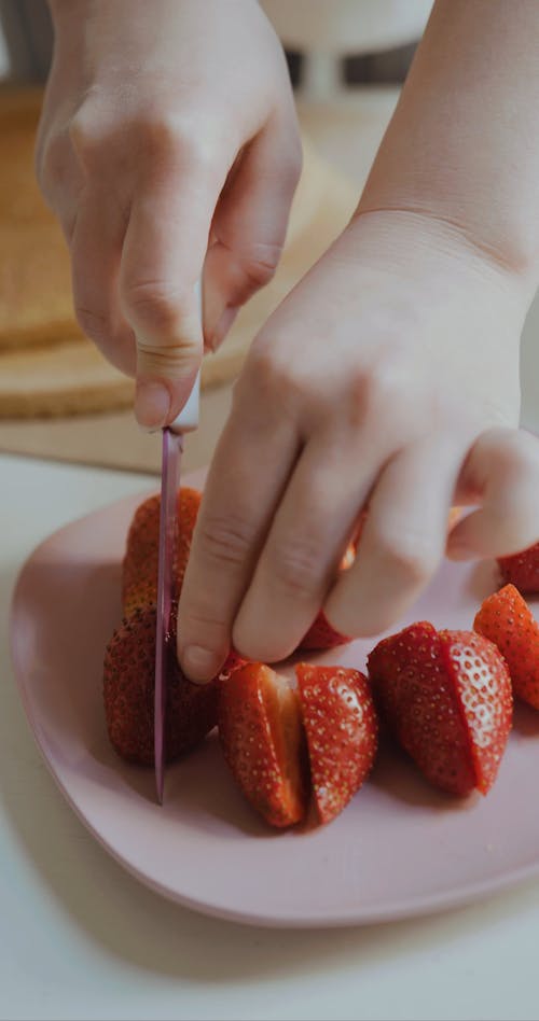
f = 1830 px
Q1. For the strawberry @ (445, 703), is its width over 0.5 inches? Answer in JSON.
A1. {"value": true}

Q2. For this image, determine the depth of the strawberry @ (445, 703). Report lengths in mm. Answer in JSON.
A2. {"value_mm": 393}

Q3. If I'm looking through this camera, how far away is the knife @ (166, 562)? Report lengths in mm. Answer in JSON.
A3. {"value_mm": 404}

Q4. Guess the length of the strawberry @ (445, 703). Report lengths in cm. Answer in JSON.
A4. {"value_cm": 3.9}

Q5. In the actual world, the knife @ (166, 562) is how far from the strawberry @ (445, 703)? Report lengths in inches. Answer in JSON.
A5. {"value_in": 2.7}

